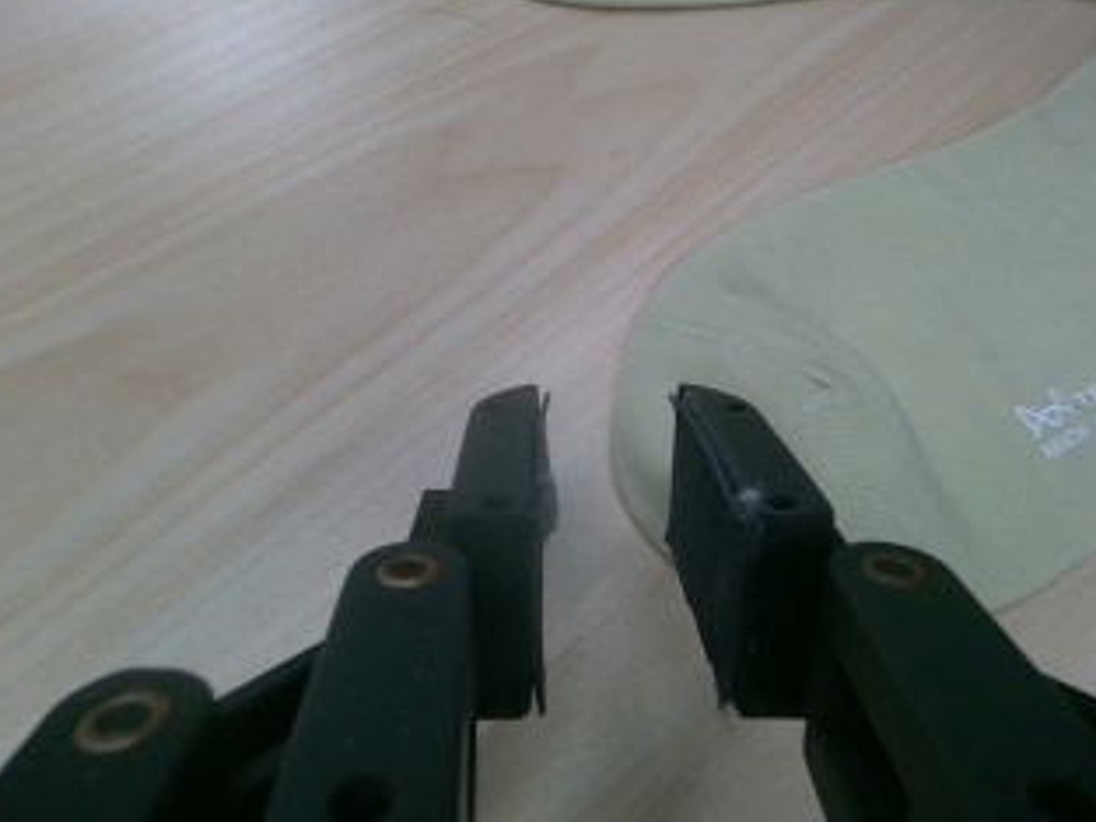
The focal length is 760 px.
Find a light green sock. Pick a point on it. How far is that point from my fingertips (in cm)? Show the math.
Where the fingertips would meet: pixel (605, 446), depth: about 11.2 cm
Light green sock: pixel (985, 323), depth: about 14.4 cm
Ahead = object depth - fingertip depth = 14.4 - 11.2 = 3.2 cm
Right of the fingertips: about 7.6 cm
Down from the fingertips: about -2.1 cm
Straight-line distance = sqrt(ahead^2 + right^2 + down^2) = sqrt(3.2^2 + 7.6^2 + (-2.1)^2) = 8.5 cm
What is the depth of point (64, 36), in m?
0.161
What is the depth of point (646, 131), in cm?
16.0
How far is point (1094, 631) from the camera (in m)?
0.120
